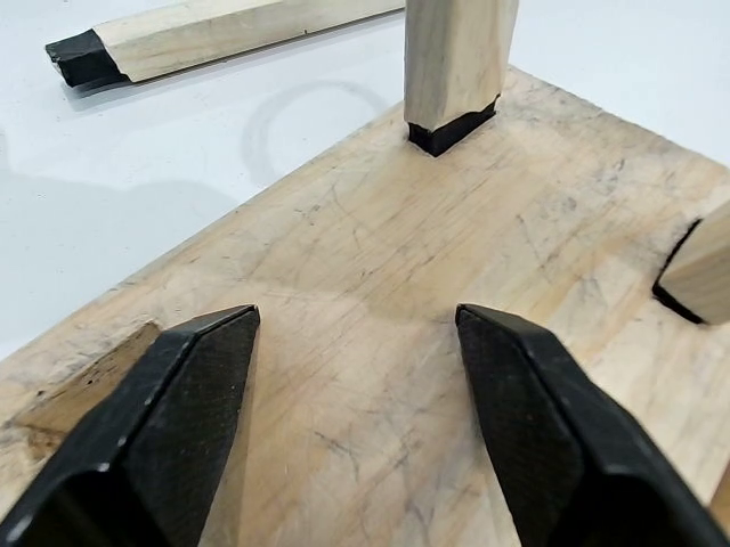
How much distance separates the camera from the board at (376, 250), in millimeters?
About 118 mm.
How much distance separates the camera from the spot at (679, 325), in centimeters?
About 10.4 cm.
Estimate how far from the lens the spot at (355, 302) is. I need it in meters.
About 0.109 m.
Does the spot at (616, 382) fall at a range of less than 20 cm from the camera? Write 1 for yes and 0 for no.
1
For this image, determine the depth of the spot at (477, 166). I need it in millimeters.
About 133 mm.
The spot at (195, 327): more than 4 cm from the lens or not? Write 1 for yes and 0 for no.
1
